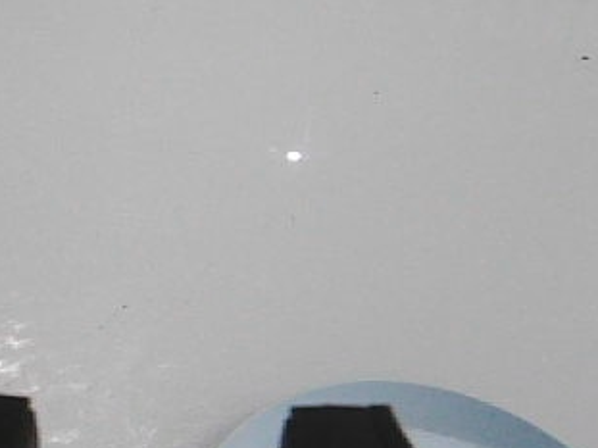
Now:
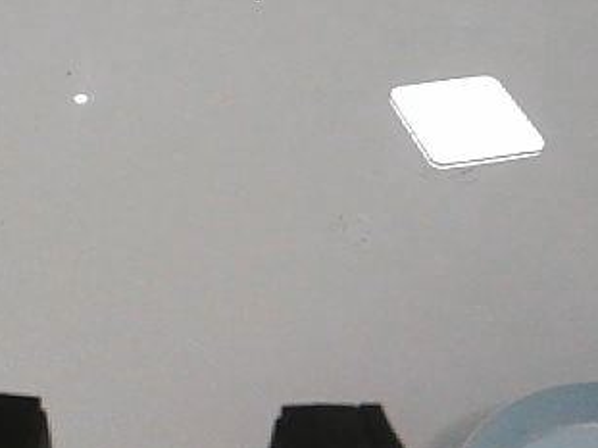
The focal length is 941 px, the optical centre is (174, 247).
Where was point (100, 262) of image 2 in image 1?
[384, 276]
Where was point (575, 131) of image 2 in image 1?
out of view
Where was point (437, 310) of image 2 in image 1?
out of view
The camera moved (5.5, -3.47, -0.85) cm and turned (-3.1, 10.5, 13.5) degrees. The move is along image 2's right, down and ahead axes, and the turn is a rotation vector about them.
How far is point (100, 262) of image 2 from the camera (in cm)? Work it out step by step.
Same point in image 1: (384, 276)
Lens distortion: small
Corrected for the turn = (384, 276) rotated by (3.1, -10.5, -13.5) degrees = (205, 197)
Shift in x = 205 - 100 = 105 px
Pixels from centre = 205 - 174 = 31 px
Depth = (focal length * move right - pixels from centre * move ahead) / shift = (941 * 5.5 - 31 * (-0.85)) / 105 = (5175.5 - (-26.35)) / 105 = 5201.85 / 105 = 49.5 cm
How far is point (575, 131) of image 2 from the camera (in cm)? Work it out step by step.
Same point in image 1: out of view, so can't triangulate
Depth: about 59.4 cm
